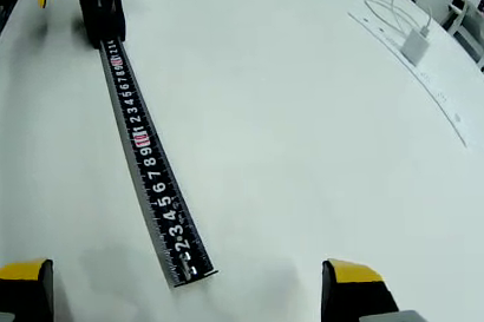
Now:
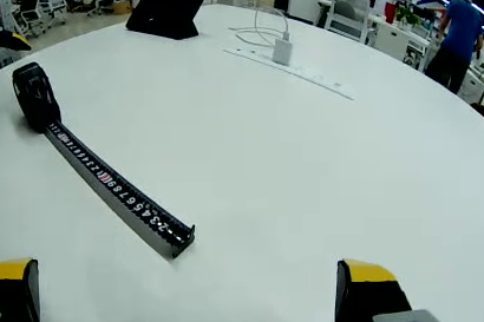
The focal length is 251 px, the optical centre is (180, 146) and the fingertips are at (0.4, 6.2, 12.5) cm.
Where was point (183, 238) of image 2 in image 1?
[198, 270]
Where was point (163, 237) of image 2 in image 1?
[174, 262]
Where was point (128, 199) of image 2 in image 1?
[155, 184]
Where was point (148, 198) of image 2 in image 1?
[180, 194]
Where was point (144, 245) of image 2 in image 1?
[152, 255]
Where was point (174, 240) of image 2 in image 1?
[185, 273]
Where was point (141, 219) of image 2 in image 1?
[158, 223]
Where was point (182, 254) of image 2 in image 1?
[192, 287]
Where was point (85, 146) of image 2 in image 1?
[136, 84]
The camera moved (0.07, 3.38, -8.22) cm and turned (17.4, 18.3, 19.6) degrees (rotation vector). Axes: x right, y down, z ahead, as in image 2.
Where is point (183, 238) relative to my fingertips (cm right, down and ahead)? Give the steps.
In image 1: (198, 270)
Lens distortion: large, but it has little effect on this depth
Corrected for the turn = (198, 270) rotated by (-17.4, -18.3, -19.6) degrees = (179, 382)
Parallax in y = 382 - 238 = 144 px
Pixels from centre = 382 - 146 = 236 px
Depth = (focal length * move down - pixels from centre * move ahead) / parallax = (251 * 3.38 - 236 * (-8.22)) / 144 = (848.38 - (-1939.92)) / 144 = 2788.3 / 144 = 19.4 cm
Right of the camera: about 0.3 cm
Down from the camera: about 7.4 cm
From the fingertips = (right, down, depth) - fingertips = (0.3, 7.4, 19.4) - (0.4, 6.2, 12.5) = (-0.1, 1.2, 6.9) cm
Between the fingers? no
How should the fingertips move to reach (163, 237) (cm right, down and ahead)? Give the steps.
In image 1: (174, 262)
Lens distortion: small
Corrected for the turn = (174, 262) rotated by (-17.4, -18.3, -19.6) degrees = (148, 389)
Parallax in y = 389 - 237 = 152 px
Pixels from centre = 389 - 146 = 243 px
Depth = (focal length * move down - pixels from centre * move ahead) / parallax = (251 * 3.38 - 243 * (-8.22)) / 152 = (848.38 - (-1997.46)) / 152 = 2845.84 / 152 = 18.7 cm
Right of the camera: about -1.3 cm
Down from the camera: about 7.1 cm
From the fingertips = (right, down, depth) - fingertips = (-1.3, 7.1, 18.7) - (0.4, 6.2, 12.5) = (-1.7, 0.9, 6.2) cm
Between the fingers? no
